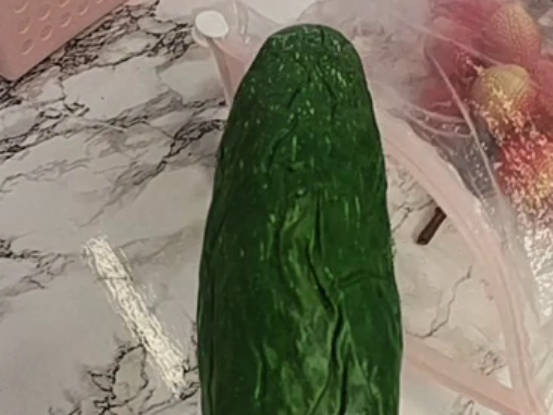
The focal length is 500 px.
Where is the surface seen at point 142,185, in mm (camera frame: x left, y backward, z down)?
(68, -249, -11)

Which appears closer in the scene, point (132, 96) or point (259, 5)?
point (132, 96)

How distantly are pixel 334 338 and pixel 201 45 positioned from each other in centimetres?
26.3

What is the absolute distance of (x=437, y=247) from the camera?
0.872 ft

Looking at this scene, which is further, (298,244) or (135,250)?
(135,250)

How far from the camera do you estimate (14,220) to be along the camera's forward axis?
0.23 meters

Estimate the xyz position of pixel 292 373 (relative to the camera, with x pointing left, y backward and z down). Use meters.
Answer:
(-0.002, -0.079, 0.027)

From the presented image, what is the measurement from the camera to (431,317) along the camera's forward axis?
244 mm

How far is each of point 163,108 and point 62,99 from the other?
60 millimetres

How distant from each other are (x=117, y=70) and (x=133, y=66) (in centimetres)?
1.0

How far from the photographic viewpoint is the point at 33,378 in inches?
7.57

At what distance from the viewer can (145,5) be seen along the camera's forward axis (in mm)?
315

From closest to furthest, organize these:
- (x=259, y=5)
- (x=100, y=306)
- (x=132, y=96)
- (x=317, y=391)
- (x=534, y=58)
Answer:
(x=317, y=391)
(x=100, y=306)
(x=534, y=58)
(x=132, y=96)
(x=259, y=5)

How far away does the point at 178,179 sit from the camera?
0.837 feet

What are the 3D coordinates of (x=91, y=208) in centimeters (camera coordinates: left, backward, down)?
(9.1, -23.7, 0.0)

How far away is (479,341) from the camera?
0.24m

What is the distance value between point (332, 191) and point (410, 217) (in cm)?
19.0

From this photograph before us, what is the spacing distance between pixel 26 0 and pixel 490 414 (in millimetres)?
316

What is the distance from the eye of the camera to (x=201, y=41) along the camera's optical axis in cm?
30.7

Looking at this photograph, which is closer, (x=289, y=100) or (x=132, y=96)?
(x=289, y=100)

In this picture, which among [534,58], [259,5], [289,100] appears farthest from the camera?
[259,5]

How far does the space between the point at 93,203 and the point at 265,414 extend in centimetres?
18.7

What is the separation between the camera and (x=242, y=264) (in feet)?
0.29
